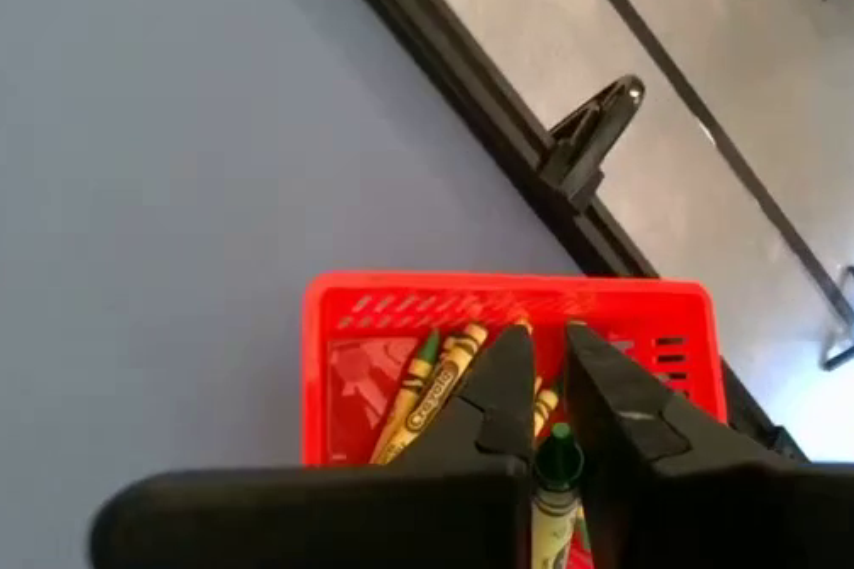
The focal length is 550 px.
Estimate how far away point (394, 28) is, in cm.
23.8
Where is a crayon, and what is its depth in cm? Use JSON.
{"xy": [418, 374], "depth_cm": 17.6}
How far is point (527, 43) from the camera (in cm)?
136.5
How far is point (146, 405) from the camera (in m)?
0.173
